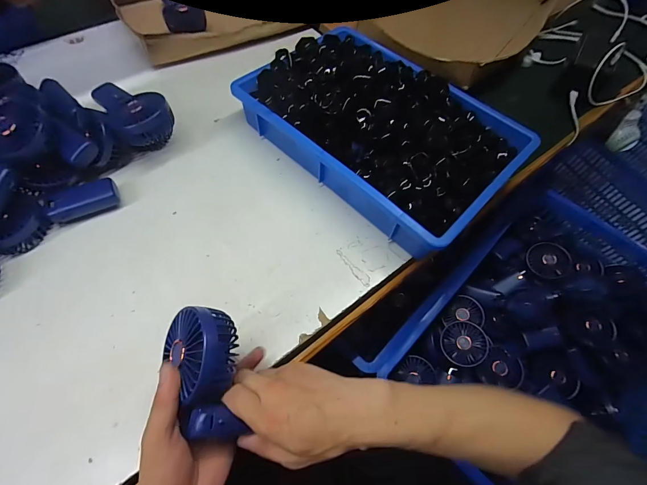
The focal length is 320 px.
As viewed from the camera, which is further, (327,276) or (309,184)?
(309,184)

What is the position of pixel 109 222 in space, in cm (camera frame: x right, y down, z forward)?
(-32.4, -3.1, 49.1)

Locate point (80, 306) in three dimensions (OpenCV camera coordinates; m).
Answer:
(-0.318, 0.084, 0.424)

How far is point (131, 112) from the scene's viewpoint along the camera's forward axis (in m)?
0.487

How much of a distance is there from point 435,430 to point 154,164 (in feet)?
1.836

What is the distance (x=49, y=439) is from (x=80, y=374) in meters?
0.066

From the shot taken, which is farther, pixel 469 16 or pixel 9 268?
pixel 469 16

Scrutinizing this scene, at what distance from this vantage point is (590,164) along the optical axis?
4.333 feet

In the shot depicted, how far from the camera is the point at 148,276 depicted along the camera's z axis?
451mm

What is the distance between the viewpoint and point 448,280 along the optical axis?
0.680m

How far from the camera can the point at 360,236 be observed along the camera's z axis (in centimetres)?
50.1

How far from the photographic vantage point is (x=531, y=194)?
156.2cm

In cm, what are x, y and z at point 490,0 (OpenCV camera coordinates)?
(49.3, -71.4, 95.6)

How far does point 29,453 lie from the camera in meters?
0.346

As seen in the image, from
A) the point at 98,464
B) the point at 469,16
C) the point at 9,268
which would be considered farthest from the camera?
the point at 469,16

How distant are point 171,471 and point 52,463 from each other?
0.190m

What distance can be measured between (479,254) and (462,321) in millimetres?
155

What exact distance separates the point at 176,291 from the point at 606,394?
0.855 m

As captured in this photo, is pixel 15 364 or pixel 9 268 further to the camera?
pixel 9 268

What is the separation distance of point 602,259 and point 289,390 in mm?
872

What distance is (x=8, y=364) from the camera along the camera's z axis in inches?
15.20

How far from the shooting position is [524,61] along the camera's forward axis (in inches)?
31.10

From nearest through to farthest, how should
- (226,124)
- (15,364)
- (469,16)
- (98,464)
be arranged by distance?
(98,464), (15,364), (226,124), (469,16)
